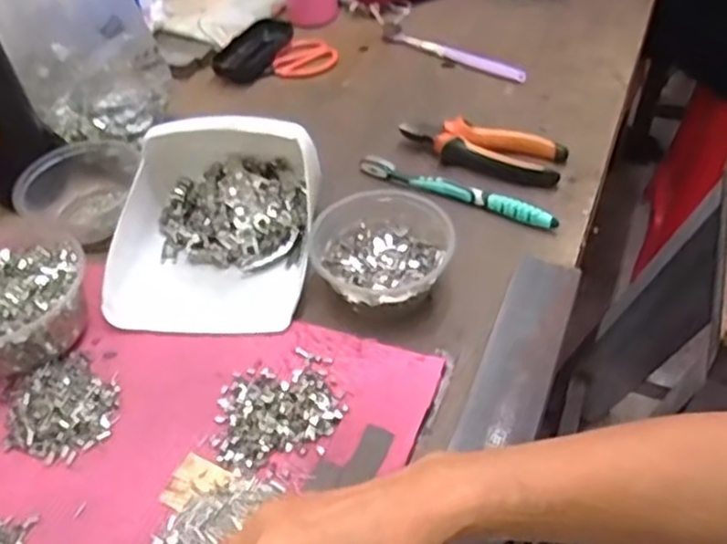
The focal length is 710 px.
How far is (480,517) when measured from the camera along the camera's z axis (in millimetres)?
333

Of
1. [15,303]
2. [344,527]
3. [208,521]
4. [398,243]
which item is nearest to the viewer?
[344,527]

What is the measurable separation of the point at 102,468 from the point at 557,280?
1.128ft

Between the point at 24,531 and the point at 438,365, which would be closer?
the point at 24,531

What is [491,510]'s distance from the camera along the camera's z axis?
1.097 feet

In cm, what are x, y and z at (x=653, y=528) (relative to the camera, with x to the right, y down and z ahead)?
(14.2, 12.6, 34.8)

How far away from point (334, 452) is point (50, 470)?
7.16 inches

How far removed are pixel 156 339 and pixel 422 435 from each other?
207 millimetres

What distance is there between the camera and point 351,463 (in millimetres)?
441

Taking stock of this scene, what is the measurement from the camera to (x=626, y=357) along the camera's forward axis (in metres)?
1.017

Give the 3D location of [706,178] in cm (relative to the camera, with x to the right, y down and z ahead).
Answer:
(70.9, -19.3, 146.9)

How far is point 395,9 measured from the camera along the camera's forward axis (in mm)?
862

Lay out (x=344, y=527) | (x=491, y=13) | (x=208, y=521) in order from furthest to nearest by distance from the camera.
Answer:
(x=491, y=13) → (x=208, y=521) → (x=344, y=527)

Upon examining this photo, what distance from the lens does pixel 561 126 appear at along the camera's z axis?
692 mm

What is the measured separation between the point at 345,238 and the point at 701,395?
0.331 meters

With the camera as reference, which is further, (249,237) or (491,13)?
(491,13)

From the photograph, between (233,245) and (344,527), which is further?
(233,245)

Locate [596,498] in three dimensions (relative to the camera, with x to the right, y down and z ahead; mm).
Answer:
(113, 110, 344)

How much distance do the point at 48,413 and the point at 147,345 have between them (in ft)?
0.268

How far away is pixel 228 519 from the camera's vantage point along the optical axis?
0.423 m

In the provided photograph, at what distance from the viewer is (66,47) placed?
2.334ft

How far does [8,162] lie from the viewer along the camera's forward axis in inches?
25.11

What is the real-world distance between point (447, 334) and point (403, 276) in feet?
0.178
